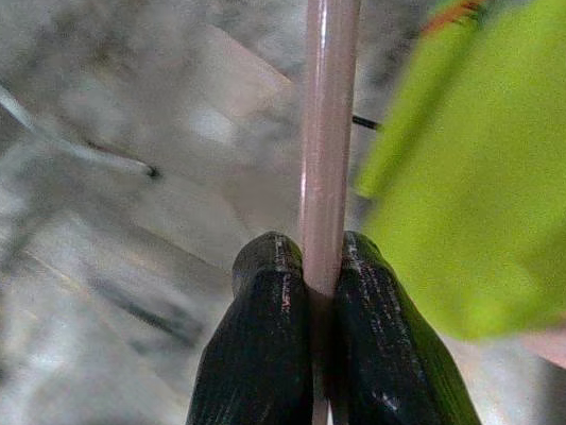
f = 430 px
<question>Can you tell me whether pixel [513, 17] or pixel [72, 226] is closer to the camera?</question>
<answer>pixel [513, 17]</answer>
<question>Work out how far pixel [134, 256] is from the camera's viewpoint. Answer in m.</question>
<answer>0.822 m</answer>
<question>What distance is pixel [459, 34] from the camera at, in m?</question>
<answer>0.446 m</answer>
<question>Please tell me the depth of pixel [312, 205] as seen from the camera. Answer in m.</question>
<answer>0.074 m</answer>
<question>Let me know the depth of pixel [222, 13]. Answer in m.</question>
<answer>1.176 m</answer>
